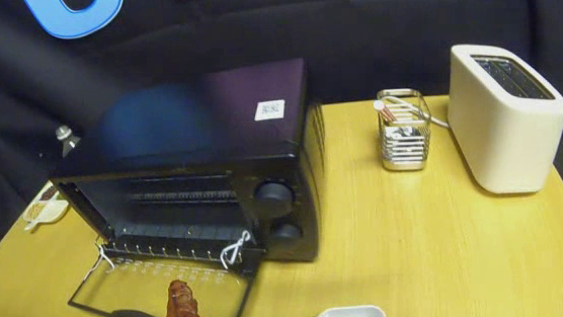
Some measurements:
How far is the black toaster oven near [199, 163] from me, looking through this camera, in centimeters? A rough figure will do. Roughly 31 cm from the viewpoint.
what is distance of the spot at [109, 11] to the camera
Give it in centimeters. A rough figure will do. 67 cm from the camera.
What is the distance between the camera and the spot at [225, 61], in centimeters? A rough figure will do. Its depth is about 78 cm.
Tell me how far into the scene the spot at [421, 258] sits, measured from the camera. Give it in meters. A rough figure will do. The spot at [421, 258] sits about 0.37 m away.
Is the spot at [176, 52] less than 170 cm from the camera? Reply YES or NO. YES.
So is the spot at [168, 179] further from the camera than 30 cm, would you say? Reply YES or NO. YES.
